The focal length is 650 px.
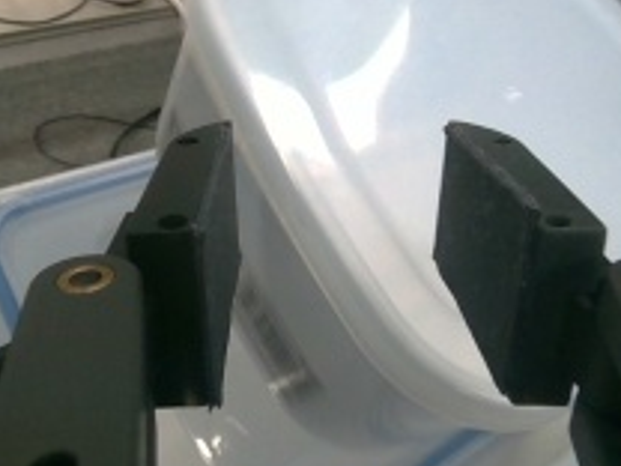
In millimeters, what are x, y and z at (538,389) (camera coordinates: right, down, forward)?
(30, 21, 88)

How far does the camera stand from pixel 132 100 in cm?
162.1

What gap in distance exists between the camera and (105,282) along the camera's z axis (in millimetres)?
75

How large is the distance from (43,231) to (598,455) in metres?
0.147

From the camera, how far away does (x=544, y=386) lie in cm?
8.8

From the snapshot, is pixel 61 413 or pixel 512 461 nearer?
pixel 61 413

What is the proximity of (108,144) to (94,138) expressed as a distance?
1.52 inches

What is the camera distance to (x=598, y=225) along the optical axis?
0.080m

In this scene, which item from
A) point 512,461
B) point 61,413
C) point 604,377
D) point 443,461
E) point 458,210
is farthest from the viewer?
point 512,461

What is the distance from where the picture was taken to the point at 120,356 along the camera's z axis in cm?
6.3

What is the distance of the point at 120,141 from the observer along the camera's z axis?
152.0 centimetres

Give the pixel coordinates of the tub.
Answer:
(440, 106)

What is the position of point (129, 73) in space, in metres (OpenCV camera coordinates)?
(-0.479, -0.423, 1.682)

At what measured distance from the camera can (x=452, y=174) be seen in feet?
0.362

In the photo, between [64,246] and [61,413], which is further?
[64,246]

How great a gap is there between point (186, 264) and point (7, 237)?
0.370 feet

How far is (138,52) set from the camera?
5.731 feet

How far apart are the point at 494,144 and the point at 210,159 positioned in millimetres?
45
